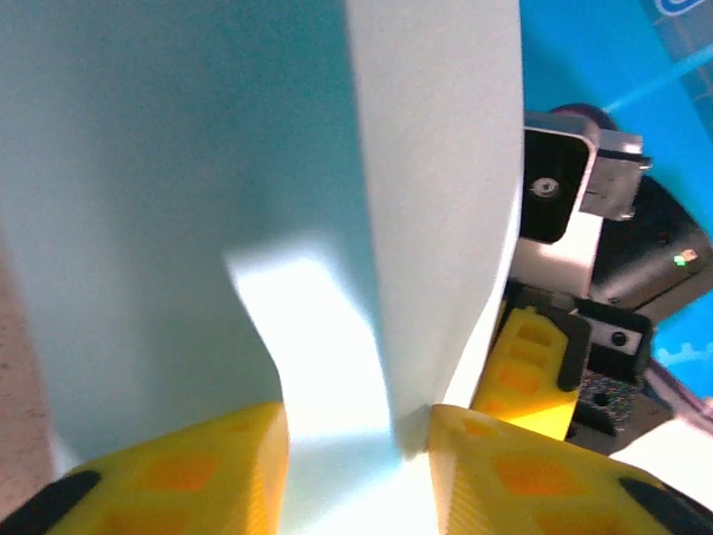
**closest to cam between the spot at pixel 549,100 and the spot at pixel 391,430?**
The spot at pixel 391,430.

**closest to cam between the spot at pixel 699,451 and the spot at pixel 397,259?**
The spot at pixel 397,259.

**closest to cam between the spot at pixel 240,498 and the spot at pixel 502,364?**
The spot at pixel 240,498.

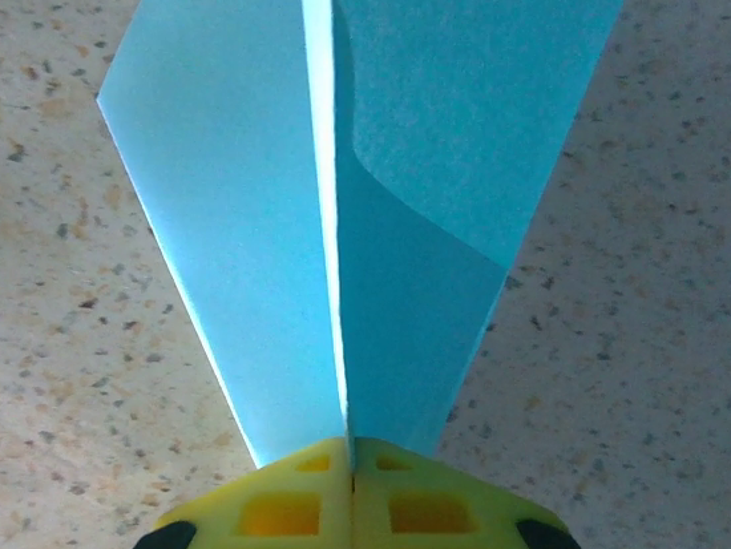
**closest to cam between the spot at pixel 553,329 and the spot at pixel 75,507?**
The spot at pixel 75,507.

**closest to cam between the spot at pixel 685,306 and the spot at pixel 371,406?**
The spot at pixel 371,406.

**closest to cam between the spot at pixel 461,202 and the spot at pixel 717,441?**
The spot at pixel 461,202.

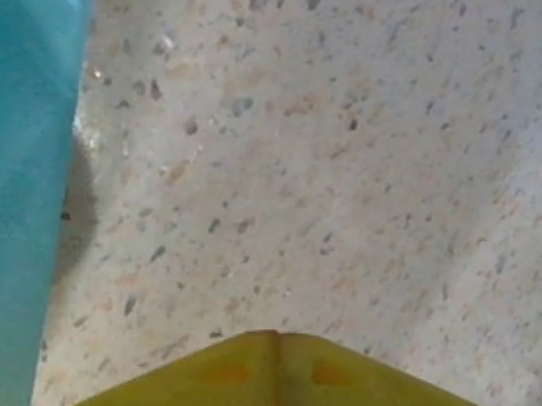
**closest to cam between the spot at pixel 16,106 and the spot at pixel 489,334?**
The spot at pixel 16,106.

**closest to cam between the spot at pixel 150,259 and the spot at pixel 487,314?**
The spot at pixel 150,259.

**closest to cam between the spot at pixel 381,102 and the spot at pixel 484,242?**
The spot at pixel 381,102.

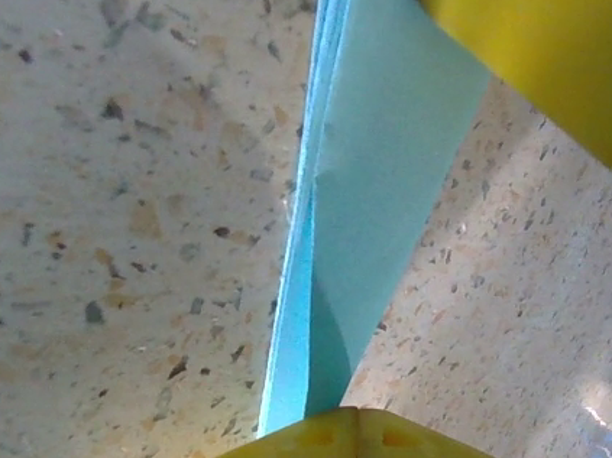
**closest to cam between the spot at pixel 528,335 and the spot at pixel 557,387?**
The spot at pixel 528,335.

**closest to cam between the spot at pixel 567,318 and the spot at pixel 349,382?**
The spot at pixel 349,382.

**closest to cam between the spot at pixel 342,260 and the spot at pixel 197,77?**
The spot at pixel 197,77.

